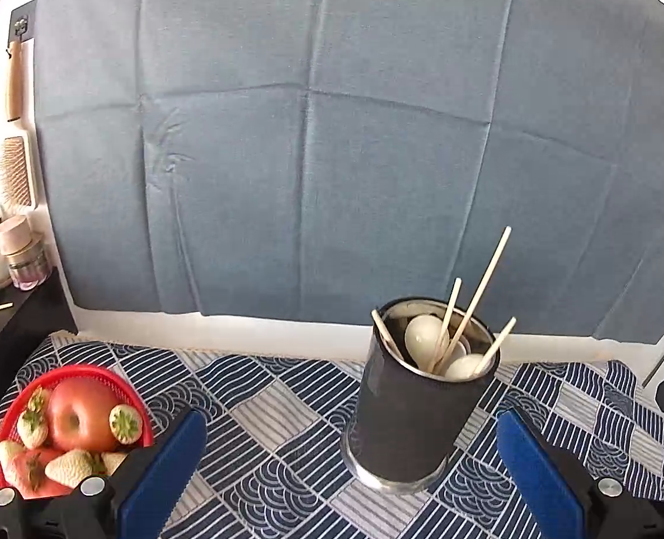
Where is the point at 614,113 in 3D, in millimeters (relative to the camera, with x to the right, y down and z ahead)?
(369, -225, 340)

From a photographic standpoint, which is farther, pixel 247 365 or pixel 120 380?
pixel 247 365

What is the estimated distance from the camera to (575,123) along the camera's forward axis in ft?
1.165

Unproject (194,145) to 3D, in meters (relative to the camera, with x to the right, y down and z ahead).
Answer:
(-0.157, -0.145, 0.377)

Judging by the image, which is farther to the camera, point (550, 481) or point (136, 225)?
point (136, 225)

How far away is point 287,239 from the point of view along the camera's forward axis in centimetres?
44.0

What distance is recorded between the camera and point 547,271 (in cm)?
46.5

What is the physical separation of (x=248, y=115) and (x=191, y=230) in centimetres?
16.0

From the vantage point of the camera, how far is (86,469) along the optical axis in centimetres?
19.5

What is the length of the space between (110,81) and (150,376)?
364mm

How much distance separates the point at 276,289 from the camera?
1.576 ft

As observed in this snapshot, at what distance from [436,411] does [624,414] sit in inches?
16.21

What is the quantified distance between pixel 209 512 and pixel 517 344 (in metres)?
0.500

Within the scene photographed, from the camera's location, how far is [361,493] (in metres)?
0.299

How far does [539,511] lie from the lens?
67 millimetres

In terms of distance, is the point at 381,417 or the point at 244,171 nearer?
the point at 381,417

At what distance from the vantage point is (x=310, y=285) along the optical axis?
1.565ft

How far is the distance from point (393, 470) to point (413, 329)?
5.28 inches

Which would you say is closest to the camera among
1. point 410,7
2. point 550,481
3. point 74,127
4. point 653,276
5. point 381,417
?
point 550,481

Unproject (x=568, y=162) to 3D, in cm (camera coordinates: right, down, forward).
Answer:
(30.1, -14.8, 38.1)

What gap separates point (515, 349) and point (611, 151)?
34.2 cm

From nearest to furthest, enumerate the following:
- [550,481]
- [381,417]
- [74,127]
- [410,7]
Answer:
[550,481]
[381,417]
[410,7]
[74,127]

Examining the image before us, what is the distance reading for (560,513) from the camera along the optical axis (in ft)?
0.188
